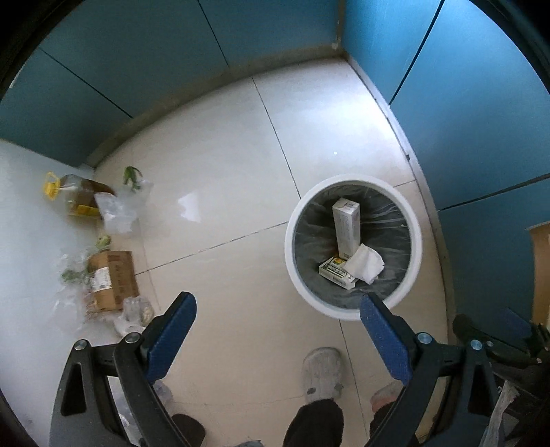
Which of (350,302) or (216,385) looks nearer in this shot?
(350,302)

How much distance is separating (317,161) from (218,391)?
882mm

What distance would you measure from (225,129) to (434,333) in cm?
103.4

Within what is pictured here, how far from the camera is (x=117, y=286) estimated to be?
1.789ft

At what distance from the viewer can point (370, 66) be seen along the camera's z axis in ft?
1.441

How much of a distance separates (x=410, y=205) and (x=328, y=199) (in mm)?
362

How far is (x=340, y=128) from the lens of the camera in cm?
59.6

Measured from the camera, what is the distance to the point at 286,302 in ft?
1.933

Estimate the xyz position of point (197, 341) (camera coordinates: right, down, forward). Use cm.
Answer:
(-27.1, 37.5, 61.6)

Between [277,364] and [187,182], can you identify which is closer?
[277,364]

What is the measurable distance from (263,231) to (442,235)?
0.522 metres

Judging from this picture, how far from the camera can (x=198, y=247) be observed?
2.076 feet

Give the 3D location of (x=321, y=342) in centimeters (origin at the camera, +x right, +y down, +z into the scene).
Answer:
(14.1, 33.8, 56.9)

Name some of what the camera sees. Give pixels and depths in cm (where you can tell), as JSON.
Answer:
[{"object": "round white trash bin", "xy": [416, 240], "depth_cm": 31.3}, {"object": "small flat box", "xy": [335, 271], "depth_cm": 47.8}, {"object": "crumpled white paper towel", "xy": [365, 263], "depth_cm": 43.0}, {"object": "cardboard box", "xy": [111, 280], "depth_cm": 53.0}, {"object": "tall white carton", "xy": [347, 227], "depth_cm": 41.6}, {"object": "oil bottle", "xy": [74, 196]}]

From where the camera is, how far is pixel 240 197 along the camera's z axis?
624 mm

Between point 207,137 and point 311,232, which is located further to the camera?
point 207,137

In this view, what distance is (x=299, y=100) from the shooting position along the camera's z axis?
0.619 meters

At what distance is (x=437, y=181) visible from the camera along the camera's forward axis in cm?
40.1
